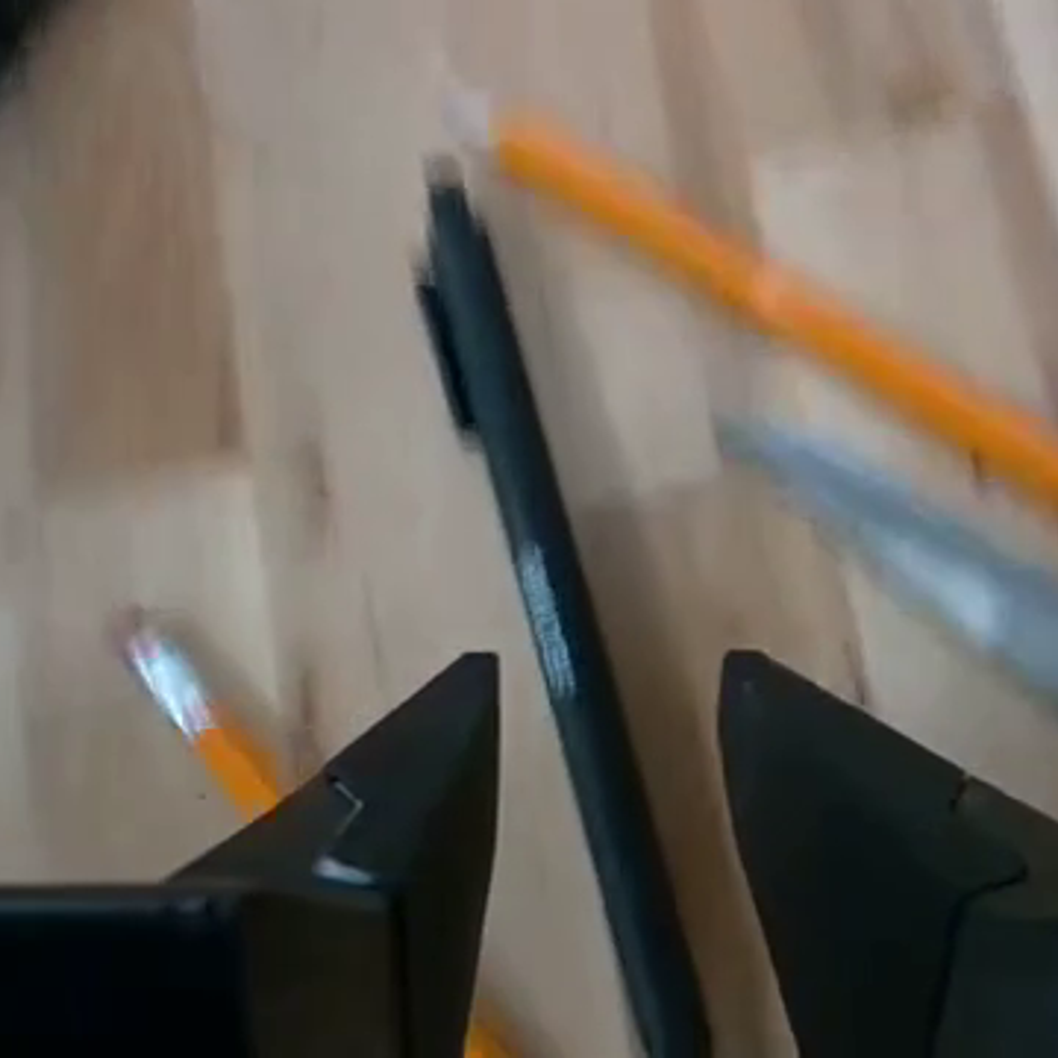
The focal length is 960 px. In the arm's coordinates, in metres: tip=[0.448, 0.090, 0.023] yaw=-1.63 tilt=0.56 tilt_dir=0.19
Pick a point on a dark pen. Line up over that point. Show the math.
Dark pen: pixel (551, 636)
Going straight down, the gripper lands at: (645, 708)
Error right in the image ≈ -0.014 m
Error up in the image ≈ 0.010 m
Image right, in the arm's axes = (cos(yaw), sin(yaw)) = (cos(-1.63), sin(-1.63)) = (-0.059, -0.998)
Image up, in the arm's axes = (-sin(yaw), cos(yaw)) = (0.998, -0.059)
Move = error right × image right + error up × image up = -0.014 × (-0.059, -0.998) + 0.010 × (0.998, -0.059) = (0.011, 0.013) m
Target = tip + move = (0.448, 0.090) + (0.011, 0.013) = (0.459, 0.103) m
Distance to move = √(0.011² + 0.013²) = 0.017 m
Lined up already (within 0.02 m)? 0.017 < 0.02, so yes
